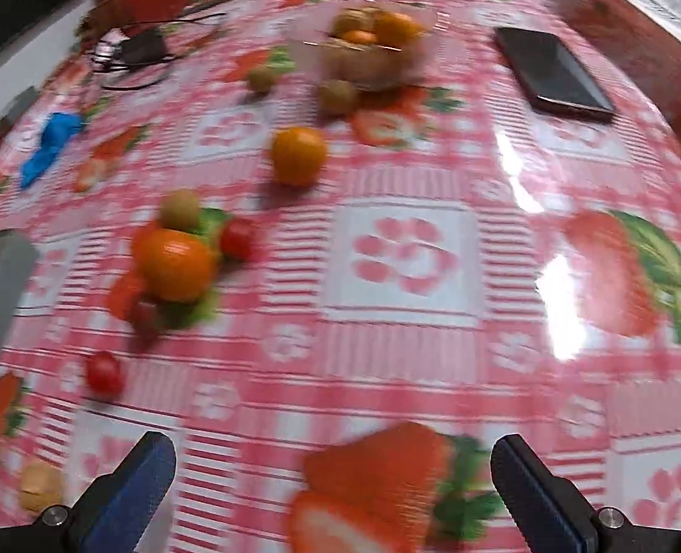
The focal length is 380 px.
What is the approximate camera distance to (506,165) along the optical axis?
0.666ft

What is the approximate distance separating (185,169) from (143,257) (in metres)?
0.11

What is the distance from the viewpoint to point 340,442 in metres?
0.13

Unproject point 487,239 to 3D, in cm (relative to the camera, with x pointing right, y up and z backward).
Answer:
(7.1, 1.9, -17.6)

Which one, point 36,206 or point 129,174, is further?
point 36,206

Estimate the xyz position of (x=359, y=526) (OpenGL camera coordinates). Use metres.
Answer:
(0.007, -0.089, -0.115)

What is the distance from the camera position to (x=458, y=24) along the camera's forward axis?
1.099ft

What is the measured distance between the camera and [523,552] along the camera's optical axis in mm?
100

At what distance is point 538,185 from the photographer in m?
0.19

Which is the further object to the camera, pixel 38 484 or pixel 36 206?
pixel 36 206

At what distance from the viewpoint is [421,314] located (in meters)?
0.16

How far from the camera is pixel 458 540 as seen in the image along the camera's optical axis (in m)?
0.11

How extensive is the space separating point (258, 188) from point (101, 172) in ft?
0.56

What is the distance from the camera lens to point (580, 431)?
0.12m

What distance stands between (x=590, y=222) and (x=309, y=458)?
18.4 cm

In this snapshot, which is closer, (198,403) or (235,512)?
(235,512)

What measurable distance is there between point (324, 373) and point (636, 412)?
0.14 meters
